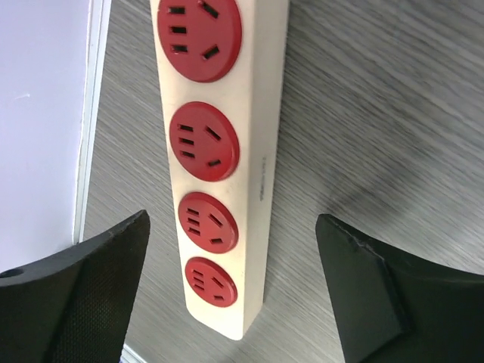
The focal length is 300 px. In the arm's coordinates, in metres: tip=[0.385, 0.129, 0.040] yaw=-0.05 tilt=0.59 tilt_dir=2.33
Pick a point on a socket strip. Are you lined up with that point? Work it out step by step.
Socket strip: pixel (258, 151)
Where the gripper would land: (236, 219)
Offset right in the image ≈ 0.012 m
Offset up in the image ≈ 0.040 m
Image right, in the arm's axes = (cos(yaw), sin(yaw)) = (cos(-0.05), sin(-0.05)) = (0.999, -0.050)
Image up, in the arm's axes = (-sin(yaw), cos(yaw)) = (0.050, 0.999)
Move = offset right × image right + offset up × image up = 0.012 × (0.999, -0.050) + 0.040 × (0.050, 0.999) = (0.014, 0.039) m
Target = tip + move = (0.385, 0.129) + (0.014, 0.039) = (0.399, 0.168) m
Distance to move = √(0.014² + 0.039²) = 0.041 m
Lined up (within 0.02 m)? 0.041 ≥ 0.02, so no
